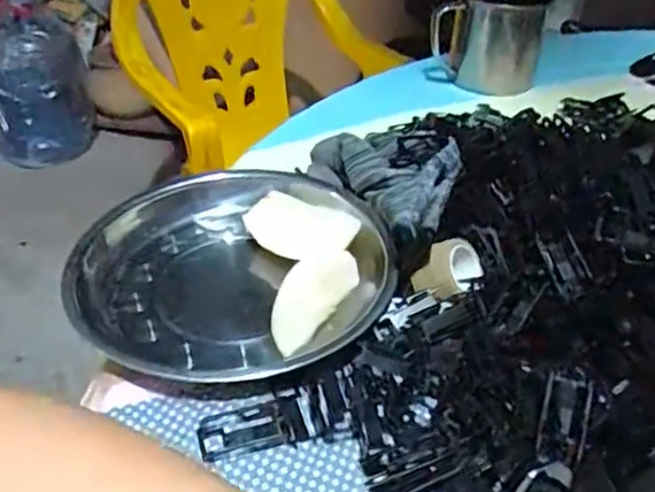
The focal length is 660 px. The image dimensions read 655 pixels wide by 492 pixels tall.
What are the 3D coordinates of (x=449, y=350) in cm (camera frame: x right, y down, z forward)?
(6.2, 5.3, 33.5)

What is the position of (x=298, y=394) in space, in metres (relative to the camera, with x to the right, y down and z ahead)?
(-0.015, 0.075, 0.334)

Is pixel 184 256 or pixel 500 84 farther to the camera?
pixel 500 84

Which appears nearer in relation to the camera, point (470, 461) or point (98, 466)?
point (98, 466)

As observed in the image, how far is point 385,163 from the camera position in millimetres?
426

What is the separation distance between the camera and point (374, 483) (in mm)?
296

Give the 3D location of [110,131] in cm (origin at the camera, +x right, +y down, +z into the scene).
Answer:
(-78.4, -41.4, 238.5)

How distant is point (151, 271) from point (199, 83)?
1187 millimetres

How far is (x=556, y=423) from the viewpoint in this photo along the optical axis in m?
0.29

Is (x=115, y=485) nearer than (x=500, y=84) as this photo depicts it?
Yes

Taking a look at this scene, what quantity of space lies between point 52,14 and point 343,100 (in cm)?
222.2

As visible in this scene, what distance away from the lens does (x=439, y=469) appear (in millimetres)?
291

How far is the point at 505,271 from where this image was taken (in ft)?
1.24

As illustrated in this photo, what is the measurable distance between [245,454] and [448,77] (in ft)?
1.67

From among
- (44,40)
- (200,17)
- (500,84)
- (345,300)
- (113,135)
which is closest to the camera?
(345,300)

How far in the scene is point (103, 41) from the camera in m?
2.52

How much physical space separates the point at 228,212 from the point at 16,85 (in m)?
1.98

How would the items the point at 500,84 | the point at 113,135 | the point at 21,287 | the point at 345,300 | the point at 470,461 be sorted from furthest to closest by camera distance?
the point at 113,135, the point at 21,287, the point at 500,84, the point at 345,300, the point at 470,461

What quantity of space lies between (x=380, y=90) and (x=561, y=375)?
0.46m

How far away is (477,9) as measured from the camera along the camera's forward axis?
25.32 inches

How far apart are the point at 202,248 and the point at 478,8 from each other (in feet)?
1.27

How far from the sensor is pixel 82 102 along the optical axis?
2252mm

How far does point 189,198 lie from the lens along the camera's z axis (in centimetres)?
44.6
